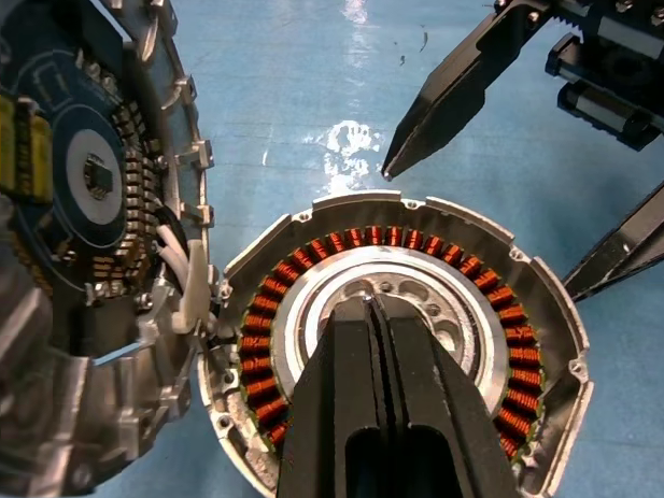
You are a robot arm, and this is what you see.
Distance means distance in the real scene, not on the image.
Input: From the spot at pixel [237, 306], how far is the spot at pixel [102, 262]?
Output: Best guess: 4.4 centimeters.
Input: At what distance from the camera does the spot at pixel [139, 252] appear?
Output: I'd say 9.1 centimeters.
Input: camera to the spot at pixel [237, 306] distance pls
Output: I'd say 11.9 centimeters.
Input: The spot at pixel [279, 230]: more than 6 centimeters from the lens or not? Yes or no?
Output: Yes
